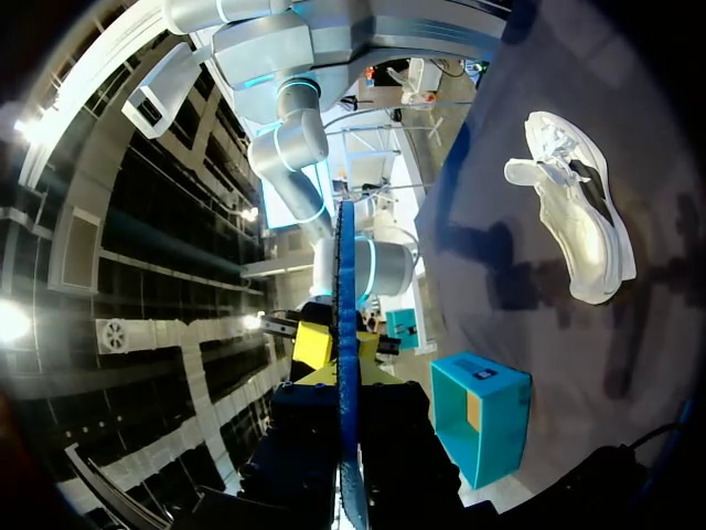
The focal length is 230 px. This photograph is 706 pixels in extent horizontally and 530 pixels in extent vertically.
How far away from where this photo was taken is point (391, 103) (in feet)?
7.82

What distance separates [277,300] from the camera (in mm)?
7173

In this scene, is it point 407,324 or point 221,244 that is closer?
point 407,324

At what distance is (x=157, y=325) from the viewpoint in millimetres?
3225

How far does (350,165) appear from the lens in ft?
11.35

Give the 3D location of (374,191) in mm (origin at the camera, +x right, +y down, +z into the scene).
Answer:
(413, -1377, 3903)

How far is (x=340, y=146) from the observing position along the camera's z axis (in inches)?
128.55

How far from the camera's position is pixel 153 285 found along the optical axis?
3255mm

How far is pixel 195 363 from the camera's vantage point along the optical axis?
4093 millimetres

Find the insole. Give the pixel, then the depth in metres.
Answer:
(349,330), 0.080 metres

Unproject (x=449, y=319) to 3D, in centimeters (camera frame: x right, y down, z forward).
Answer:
(39.0, 19.4, 85.3)

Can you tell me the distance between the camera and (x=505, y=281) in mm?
465

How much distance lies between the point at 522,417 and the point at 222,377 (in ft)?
20.62

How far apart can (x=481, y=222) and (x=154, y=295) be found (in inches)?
193.94

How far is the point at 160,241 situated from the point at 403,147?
4.65 m

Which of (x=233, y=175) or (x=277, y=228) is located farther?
(x=233, y=175)

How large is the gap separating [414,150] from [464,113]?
145.1 centimetres

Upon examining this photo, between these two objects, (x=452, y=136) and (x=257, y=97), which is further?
(x=452, y=136)
